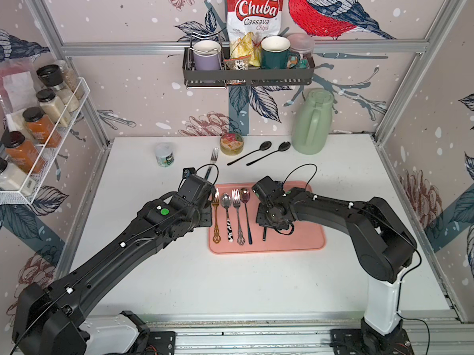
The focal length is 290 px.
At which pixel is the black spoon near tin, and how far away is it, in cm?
(266, 144), 120.3 cm
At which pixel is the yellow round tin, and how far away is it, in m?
(231, 144), 1.170 m
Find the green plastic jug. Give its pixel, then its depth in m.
(310, 131), 1.031 m
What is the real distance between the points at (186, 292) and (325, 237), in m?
0.47
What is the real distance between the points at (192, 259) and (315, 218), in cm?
43.2
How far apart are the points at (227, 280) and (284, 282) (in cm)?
17.2
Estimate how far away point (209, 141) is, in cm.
123.9
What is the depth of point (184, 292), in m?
0.84
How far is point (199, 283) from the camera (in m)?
0.86
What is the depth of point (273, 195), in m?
0.78
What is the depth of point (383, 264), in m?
0.50
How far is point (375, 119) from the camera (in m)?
1.25
